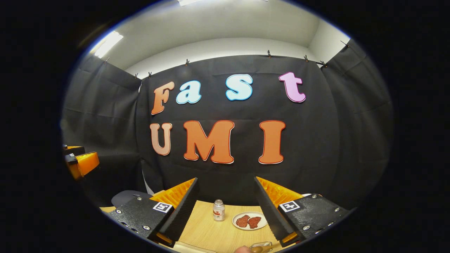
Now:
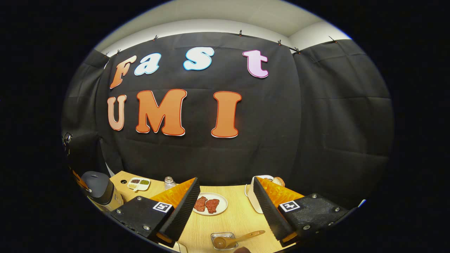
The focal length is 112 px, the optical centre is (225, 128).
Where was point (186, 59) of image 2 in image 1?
[227, 88]
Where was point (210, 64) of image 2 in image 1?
[251, 93]
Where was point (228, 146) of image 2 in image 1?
[274, 171]
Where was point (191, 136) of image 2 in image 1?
[239, 163]
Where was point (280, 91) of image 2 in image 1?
[318, 112]
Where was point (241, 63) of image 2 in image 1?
[279, 88]
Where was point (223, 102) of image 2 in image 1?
[269, 131]
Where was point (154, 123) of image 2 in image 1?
[203, 152]
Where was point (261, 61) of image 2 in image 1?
[297, 84]
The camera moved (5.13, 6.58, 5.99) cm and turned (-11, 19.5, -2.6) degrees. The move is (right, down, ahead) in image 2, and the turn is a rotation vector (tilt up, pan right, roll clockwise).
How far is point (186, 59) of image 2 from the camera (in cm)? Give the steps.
In image 1: (227, 88)
Lens distortion: too large to triangulate
Depth ≈ 57.5 cm
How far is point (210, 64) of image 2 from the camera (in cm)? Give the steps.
In image 1: (251, 93)
Lens distortion: too large to triangulate
Depth ≈ 60.3 cm
